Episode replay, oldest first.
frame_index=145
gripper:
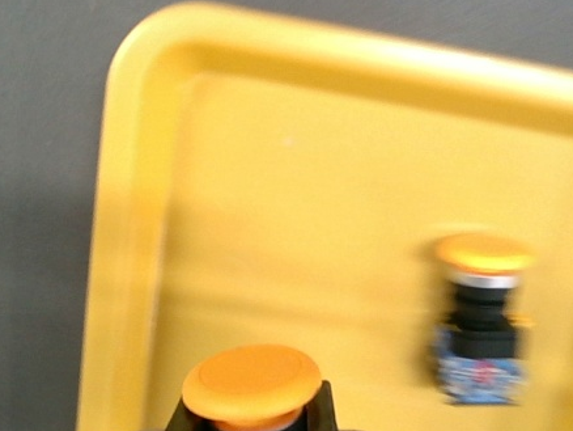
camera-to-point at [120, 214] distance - 0.22 m
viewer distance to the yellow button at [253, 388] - 0.13 m
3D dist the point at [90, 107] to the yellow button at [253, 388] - 0.17 m
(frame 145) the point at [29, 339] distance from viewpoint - 0.27 m
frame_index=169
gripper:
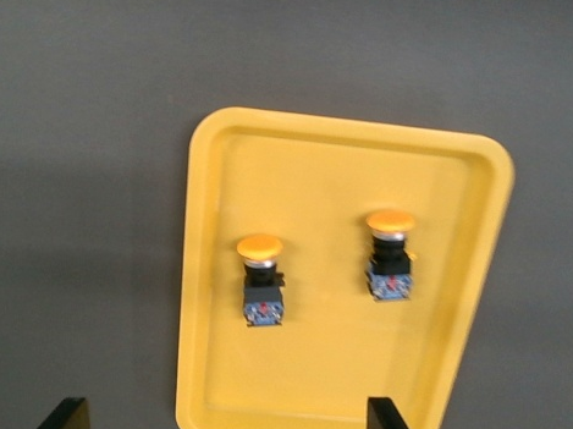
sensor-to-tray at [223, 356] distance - 0.47 m
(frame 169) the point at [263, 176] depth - 0.42 m
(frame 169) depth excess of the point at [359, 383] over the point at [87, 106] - 0.09 m
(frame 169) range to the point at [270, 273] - 0.41 m
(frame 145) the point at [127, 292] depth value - 0.24 m
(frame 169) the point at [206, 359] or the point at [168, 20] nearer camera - The point at [168, 20]
